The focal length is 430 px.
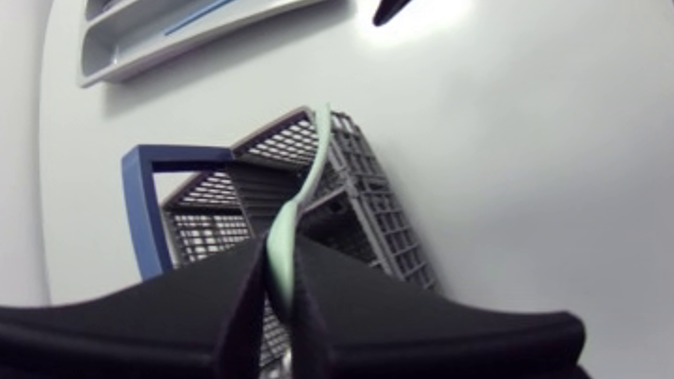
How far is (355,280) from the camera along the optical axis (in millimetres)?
71

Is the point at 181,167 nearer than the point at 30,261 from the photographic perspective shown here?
Yes

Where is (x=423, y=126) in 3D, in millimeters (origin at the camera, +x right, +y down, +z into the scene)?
(74, -52, 356)

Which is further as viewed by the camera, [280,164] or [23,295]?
[23,295]

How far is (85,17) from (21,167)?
0.300m

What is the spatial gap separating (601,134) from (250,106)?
1.096 feet

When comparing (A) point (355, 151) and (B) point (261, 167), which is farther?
(B) point (261, 167)

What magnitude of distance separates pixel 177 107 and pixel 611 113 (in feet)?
1.472

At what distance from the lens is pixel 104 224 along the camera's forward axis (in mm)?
510

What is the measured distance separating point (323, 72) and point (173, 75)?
19.9cm

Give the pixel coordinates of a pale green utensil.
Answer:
(291, 216)

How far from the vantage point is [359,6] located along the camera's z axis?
1.249 feet

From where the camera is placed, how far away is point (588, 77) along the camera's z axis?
0.301 metres

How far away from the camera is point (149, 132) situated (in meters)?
0.480

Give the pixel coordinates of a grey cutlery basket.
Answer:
(342, 199)

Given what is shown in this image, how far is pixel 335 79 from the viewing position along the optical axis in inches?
15.29

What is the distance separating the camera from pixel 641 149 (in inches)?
11.13

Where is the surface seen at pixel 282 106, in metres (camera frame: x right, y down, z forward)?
(-0.053, -0.082, 0.410)

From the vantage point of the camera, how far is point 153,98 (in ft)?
1.578
